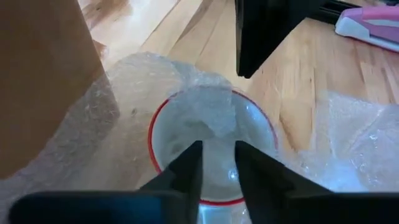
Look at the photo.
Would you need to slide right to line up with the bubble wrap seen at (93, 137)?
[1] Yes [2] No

[2]

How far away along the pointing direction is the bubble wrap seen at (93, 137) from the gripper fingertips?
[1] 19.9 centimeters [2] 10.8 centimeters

[2]

